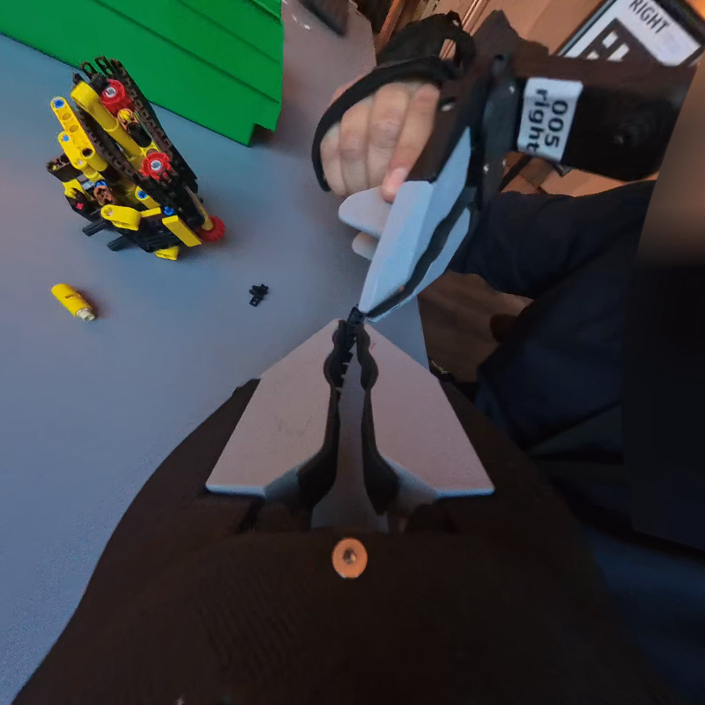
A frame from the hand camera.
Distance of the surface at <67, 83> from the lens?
~0.221 m.

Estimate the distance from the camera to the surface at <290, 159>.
~0.322 m.

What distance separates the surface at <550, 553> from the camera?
~0.054 m.

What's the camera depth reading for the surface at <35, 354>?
~0.129 m.

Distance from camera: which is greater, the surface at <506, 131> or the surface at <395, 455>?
The surface at <506, 131>.

